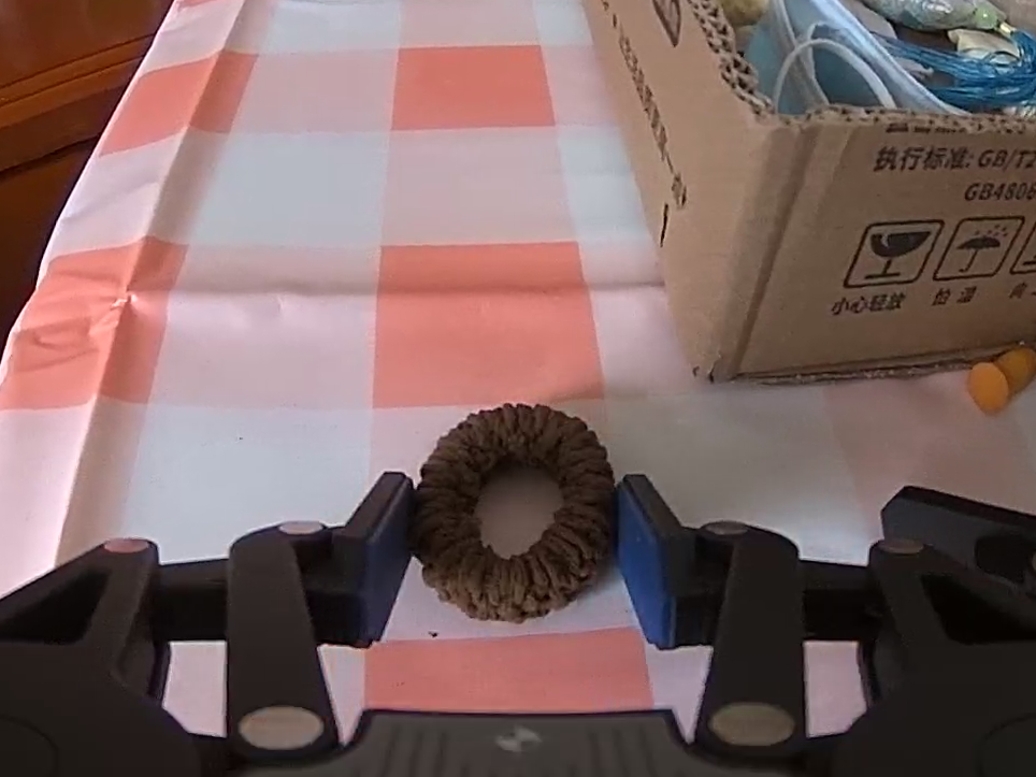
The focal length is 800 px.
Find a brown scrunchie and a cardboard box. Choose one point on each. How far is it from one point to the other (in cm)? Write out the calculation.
Brown scrunchie: pixel (480, 583), depth ≈ 14.5 cm
Cardboard box: pixel (833, 243), depth ≈ 15.3 cm
Offset across the image ≈ 9.6 cm
Depth offset = 15.3 - 14.5 = 0.8 cm
Total distance = √(offset across the image² + depth offset²) = √(9.6² + 0.8²) = 9.6 cm
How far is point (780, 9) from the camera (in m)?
0.190
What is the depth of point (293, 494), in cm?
16.7
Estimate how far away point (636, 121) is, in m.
0.228
